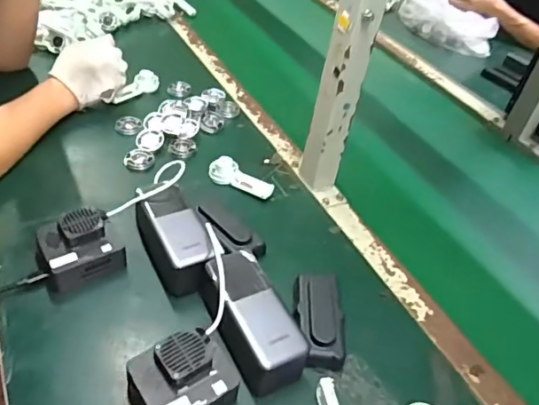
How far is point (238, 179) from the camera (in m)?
0.667
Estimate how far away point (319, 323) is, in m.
0.509
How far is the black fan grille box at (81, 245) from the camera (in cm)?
54.2
